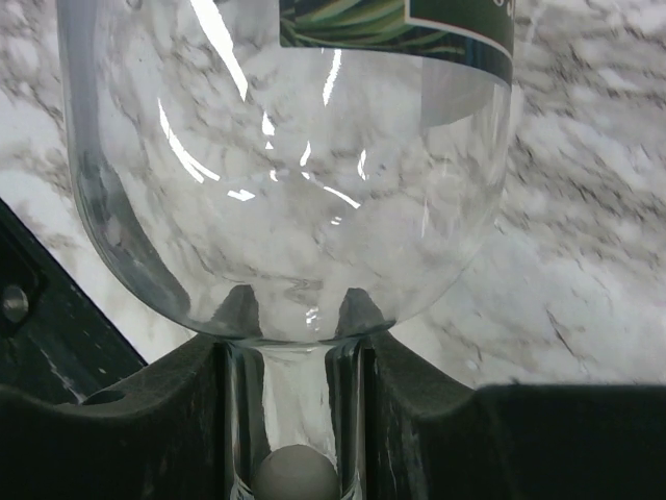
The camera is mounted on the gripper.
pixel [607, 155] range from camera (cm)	21.1
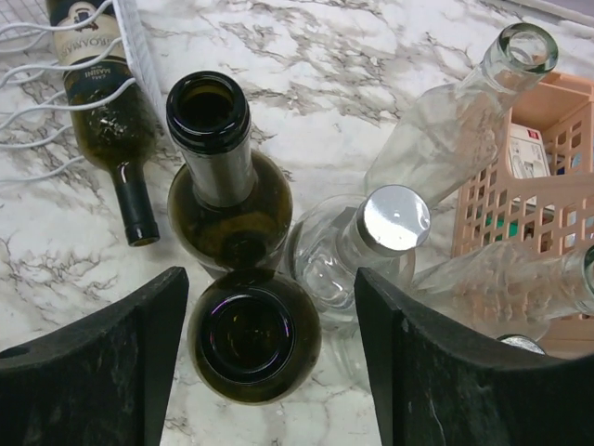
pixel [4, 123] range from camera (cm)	43.0
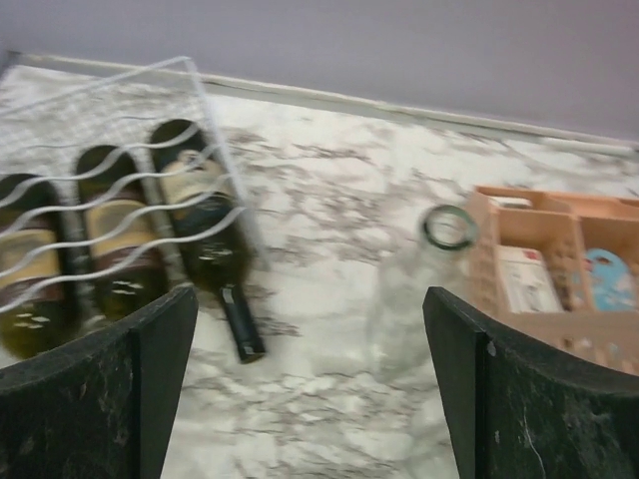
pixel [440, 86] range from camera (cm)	58.7
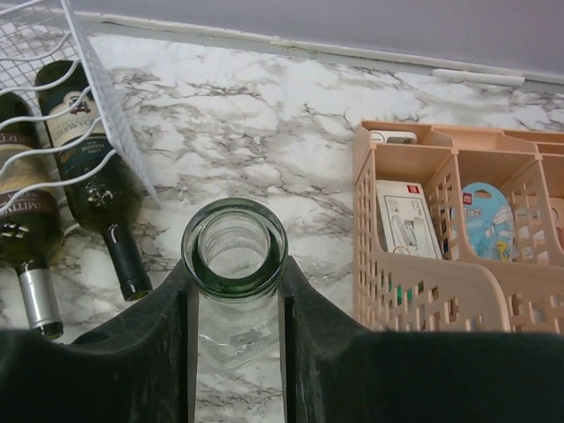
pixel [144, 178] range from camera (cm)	41.9
